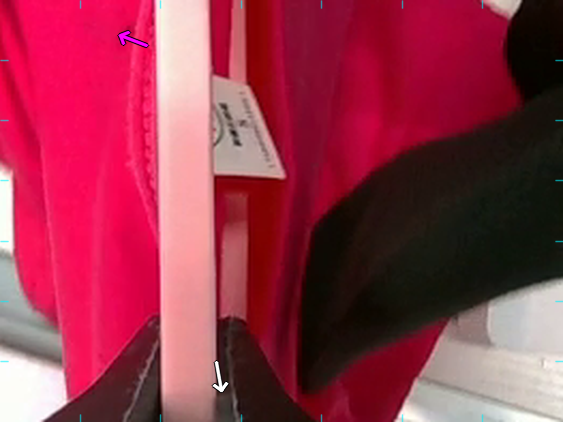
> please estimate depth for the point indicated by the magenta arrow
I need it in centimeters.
32.6
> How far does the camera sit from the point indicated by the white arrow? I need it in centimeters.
11.0
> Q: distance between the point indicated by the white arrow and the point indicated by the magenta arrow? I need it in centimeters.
24.1
